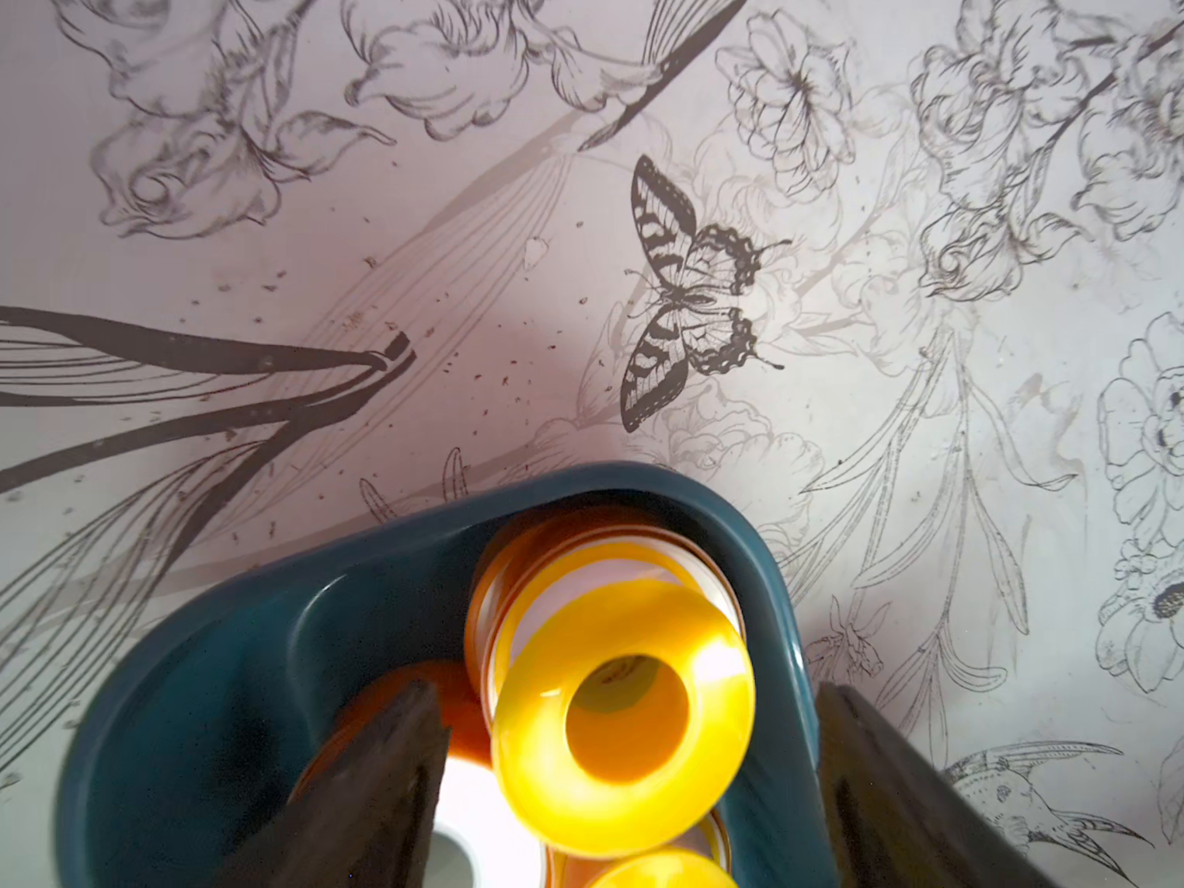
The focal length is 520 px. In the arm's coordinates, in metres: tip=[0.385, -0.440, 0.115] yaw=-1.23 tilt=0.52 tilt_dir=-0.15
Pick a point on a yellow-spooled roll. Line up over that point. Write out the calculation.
Yellow-spooled roll: pixel (655, 663)
Going straight down, the gripper lands at: (618, 677)
Offset right in the image ≈ 0.010 m
Offset up in the image ≈ -0.001 m
Image right, in the arm's axes = (cos(yaw), sin(yaw)) = (cos(-1.23), sin(-1.23)) = (0.334, -0.942)
Image up, in the arm's axes = (-sin(yaw), cos(yaw)) = (0.942, 0.334)
Move = offset right × image right + offset up × image up = 0.010 × (0.334, -0.942) + (-0.001) × (0.942, 0.334) = (0.002, -0.010) m
Target = tip + move = (0.385, -0.440) + (0.002, -0.010) = (0.387, -0.450) m
Length of the move = √(0.002² + (-0.010)²) = 0.010 m
Lined up before moving (within 0.02 m)? 0.010 < 0.02, so yes
